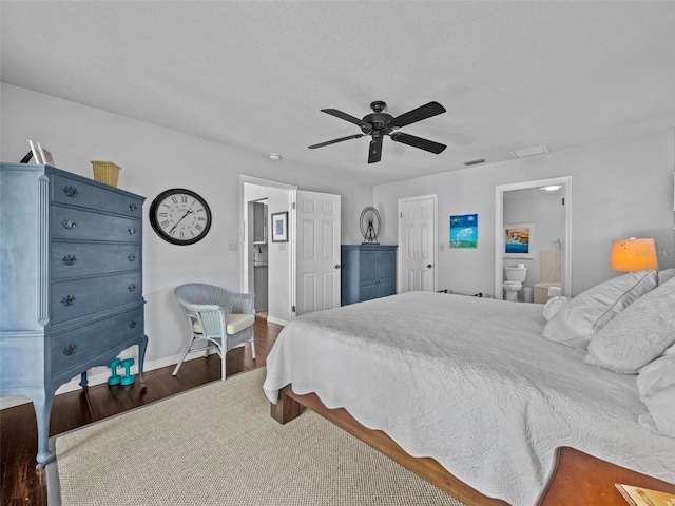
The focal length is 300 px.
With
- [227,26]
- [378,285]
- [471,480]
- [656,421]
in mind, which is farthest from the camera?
[378,285]

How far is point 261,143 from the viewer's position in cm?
354

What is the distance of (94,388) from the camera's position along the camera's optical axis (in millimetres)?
2625

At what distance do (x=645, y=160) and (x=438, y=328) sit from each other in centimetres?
338

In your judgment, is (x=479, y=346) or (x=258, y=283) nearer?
(x=479, y=346)

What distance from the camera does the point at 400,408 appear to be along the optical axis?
1.41m

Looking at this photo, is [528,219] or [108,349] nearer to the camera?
[108,349]

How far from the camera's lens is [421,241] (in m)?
5.19

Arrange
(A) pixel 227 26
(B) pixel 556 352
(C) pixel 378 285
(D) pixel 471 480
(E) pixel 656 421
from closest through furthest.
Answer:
(E) pixel 656 421
(D) pixel 471 480
(B) pixel 556 352
(A) pixel 227 26
(C) pixel 378 285

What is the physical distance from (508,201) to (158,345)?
21.0ft

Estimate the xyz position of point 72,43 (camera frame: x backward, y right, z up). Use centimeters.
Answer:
(-186, -164, 129)

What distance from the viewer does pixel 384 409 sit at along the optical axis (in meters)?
1.48

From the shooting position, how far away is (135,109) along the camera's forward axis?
107 inches

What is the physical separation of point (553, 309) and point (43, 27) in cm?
350

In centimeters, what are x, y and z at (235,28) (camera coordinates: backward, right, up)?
(-171, -58, 128)

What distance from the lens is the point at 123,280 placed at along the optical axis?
2443 millimetres

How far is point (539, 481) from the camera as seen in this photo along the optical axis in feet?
3.33

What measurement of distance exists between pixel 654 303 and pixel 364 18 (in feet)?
6.22

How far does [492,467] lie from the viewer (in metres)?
1.12

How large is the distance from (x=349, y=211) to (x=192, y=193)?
9.12 ft

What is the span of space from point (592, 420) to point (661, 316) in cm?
53

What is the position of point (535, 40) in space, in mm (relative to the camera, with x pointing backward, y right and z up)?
(-1772, 1167, 1254)

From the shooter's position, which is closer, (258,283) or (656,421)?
(656,421)
